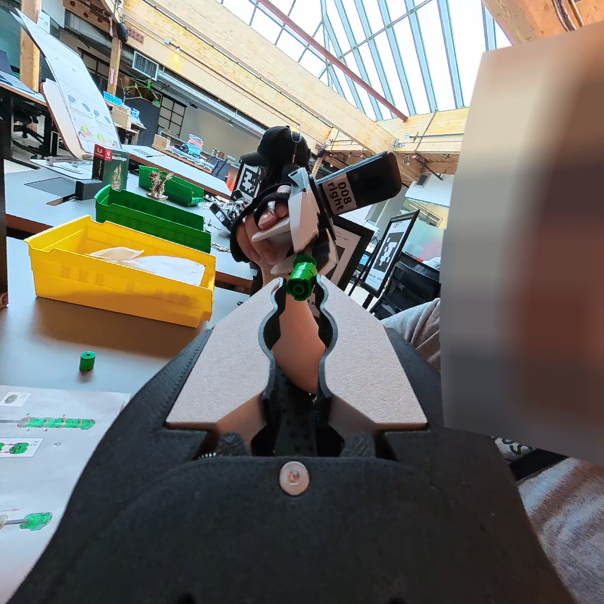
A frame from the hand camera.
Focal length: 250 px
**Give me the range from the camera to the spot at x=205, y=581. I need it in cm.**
3.9cm

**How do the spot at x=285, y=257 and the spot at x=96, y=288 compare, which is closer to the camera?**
the spot at x=285, y=257

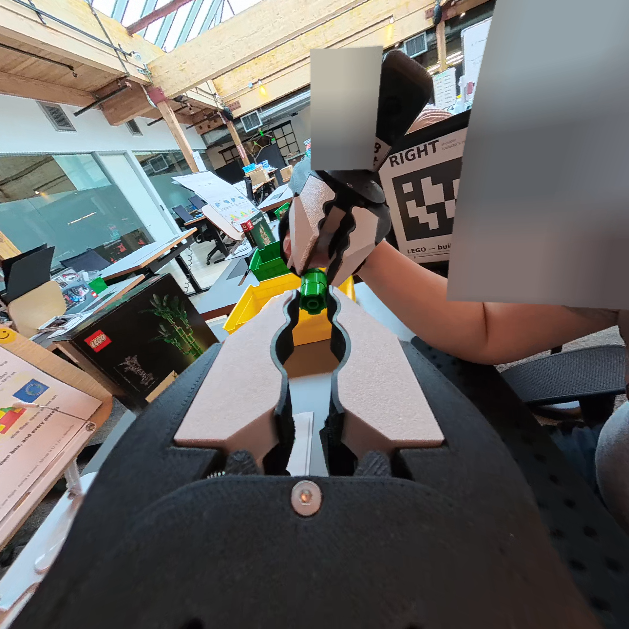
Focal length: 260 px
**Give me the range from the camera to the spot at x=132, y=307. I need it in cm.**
43.3cm

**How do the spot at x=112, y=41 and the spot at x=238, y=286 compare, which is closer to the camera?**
the spot at x=238, y=286

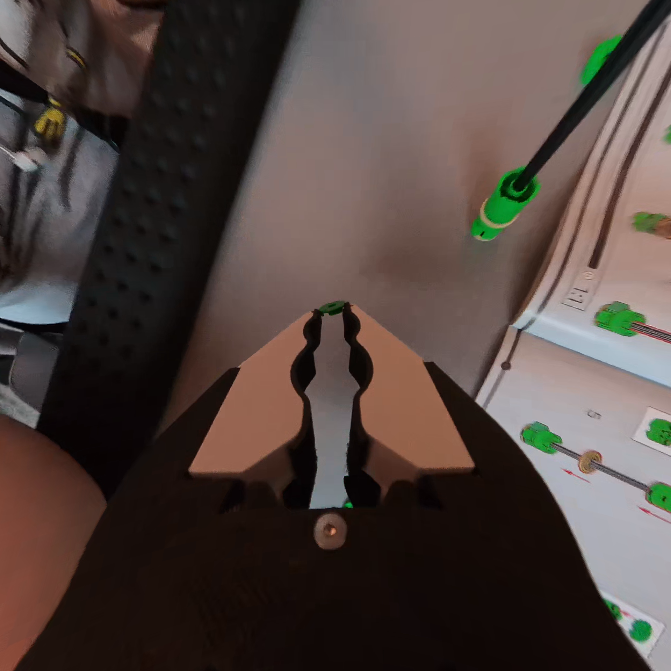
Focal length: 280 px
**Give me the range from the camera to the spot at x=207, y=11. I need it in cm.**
19.0cm

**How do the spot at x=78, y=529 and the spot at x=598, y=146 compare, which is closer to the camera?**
the spot at x=598, y=146

